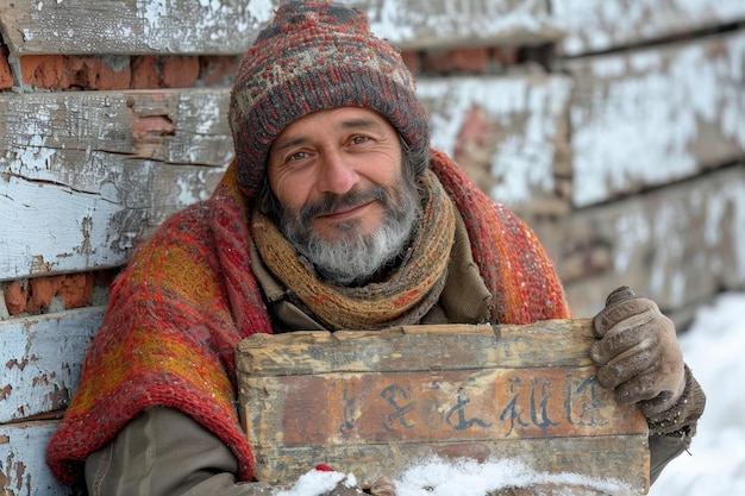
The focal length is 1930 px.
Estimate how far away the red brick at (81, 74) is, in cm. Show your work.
Endpoints: (21, 72), (130, 72)
Actual size ≈ 29.0 cm
Size in the image = 130 − 21 = 109 px
Depth = focal length × actual size / size in the image = 1930 × 29.0 / 109 = 513.5 cm
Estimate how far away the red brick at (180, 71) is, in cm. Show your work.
Endpoints: (161, 71), (199, 71)
Actual size ≈ 11.4 cm
Size in the image = 199 − 161 = 38 px
Depth = focal length × actual size / size in the image = 1930 × 11.4 / 38 = 579.0 cm
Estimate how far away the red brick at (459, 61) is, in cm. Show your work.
Endpoints: (421, 62), (488, 60)
Actual size ≈ 26.9 cm
Size in the image = √((488 − 421)² + (62 − 60)²) = 67 px
Depth = focal length × actual size / size in the image = 1930 × 26.9 / 67 = 774.9 cm
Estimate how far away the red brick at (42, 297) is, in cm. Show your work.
Endpoints: (28, 285), (61, 285)
Actual size ≈ 8.8 cm
Size in the image = 61 − 28 = 33 px
Depth = focal length × actual size / size in the image = 1930 × 8.8 / 33 = 514.7 cm
